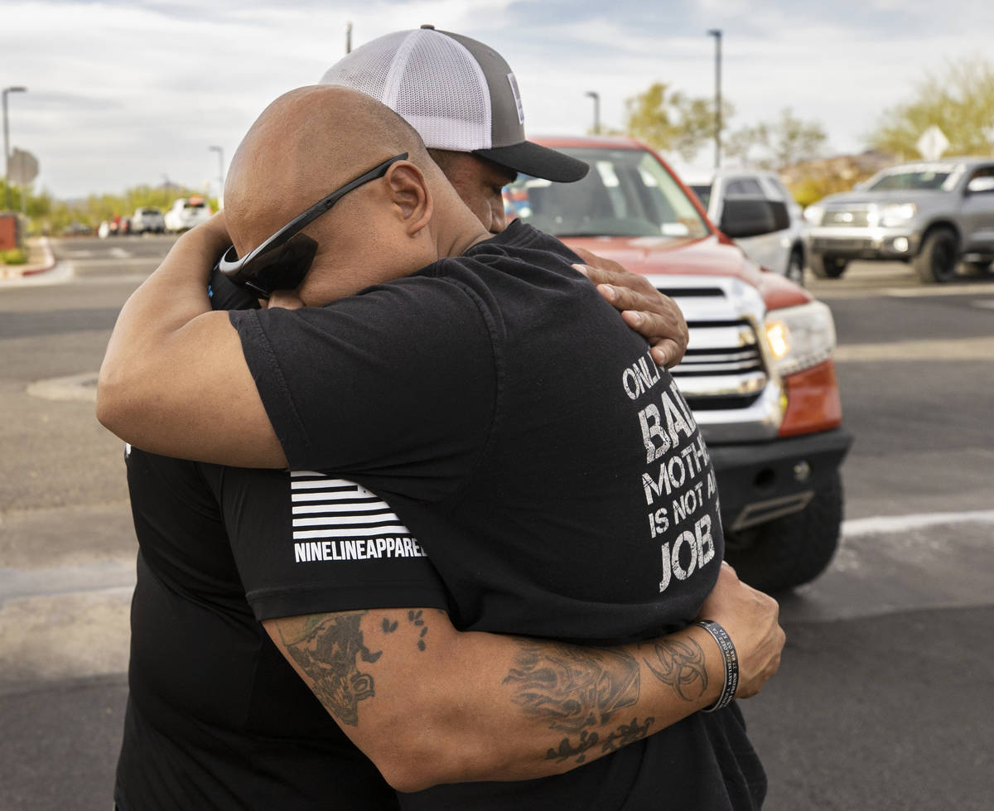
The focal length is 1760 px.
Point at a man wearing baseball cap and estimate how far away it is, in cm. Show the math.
Location: (491, 147)
Opposite edges: (381, 36), (685, 347)
Size in the image = √((685 - 381)² + (347 - 36)²) = 435 px
Real size ≈ 34.3 cm
Distance = focal length × real size / size in the image = 1760 × 34.3 / 435 = 138.8 cm
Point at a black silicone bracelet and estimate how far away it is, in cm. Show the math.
Location: (727, 664)
Opposite edges: (716, 622), (727, 705)
Size in the image = √((727 - 716)² + (705 - 622)²) = 84 px
Real size ≈ 6.2 cm
Distance = focal length × real size / size in the image = 1760 × 6.2 / 84 = 129.9 cm
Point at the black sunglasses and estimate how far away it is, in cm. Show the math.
Location: (289, 245)
Opposite edges: (242, 285), (404, 152)
Size in the image = √((404 - 242)² + (285 - 152)²) = 210 px
Real size ≈ 14.4 cm
Distance = focal length × real size / size in the image = 1760 × 14.4 / 210 = 120.7 cm
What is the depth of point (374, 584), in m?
1.157
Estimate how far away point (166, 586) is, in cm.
131.2
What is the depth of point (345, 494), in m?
1.158
